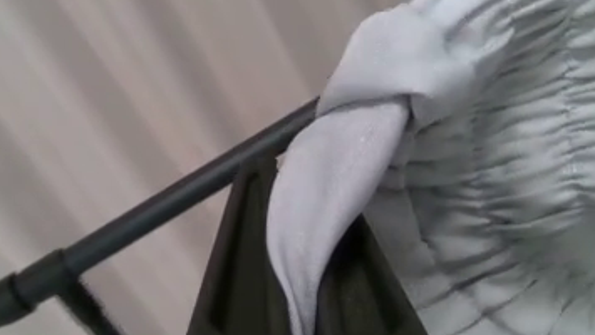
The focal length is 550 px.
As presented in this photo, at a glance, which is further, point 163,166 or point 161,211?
point 163,166

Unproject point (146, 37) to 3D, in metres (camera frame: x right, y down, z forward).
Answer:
(-0.283, -0.243, 0.998)

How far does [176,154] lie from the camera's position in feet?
3.555

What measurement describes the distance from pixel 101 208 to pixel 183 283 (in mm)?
249

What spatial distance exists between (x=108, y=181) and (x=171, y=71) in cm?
25.9

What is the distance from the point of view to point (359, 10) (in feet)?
3.525

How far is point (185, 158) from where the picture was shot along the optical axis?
1087 millimetres

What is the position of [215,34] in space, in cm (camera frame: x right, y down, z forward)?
(-15.7, -25.3, 102.9)

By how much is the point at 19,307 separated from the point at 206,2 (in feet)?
2.417

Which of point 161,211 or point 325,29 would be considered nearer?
point 161,211

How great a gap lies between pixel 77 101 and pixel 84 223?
25.2cm

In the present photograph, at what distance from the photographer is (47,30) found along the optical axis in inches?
37.15

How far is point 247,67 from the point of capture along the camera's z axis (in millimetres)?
1065

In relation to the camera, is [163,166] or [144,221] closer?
[144,221]

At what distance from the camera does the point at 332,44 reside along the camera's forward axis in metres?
1.087

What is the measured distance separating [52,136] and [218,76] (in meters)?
0.343

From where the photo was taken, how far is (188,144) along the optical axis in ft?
3.553

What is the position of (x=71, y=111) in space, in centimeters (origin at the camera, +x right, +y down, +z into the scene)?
(-43.3, -10.7, 100.0)

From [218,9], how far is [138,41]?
6.39 inches

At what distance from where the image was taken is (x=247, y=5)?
1024mm

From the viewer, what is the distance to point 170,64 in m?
1.025
